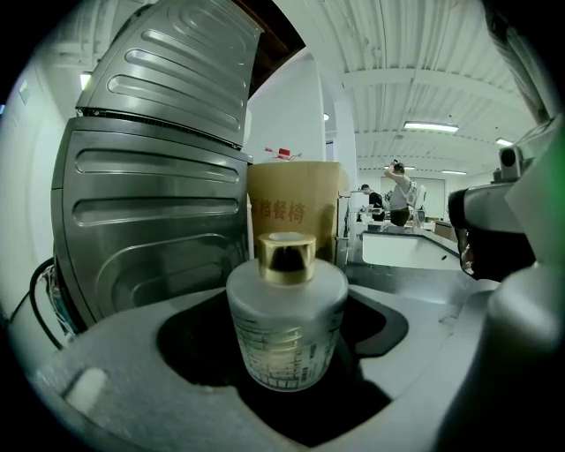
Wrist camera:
far object the surface at <360, 179> vs the surface at <172, 240>: surface at <360, 179>
the surface at <342, 106> to the surface at <219, 142> dist (inches): 74.9
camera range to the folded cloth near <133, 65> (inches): Can't see any folded cloth
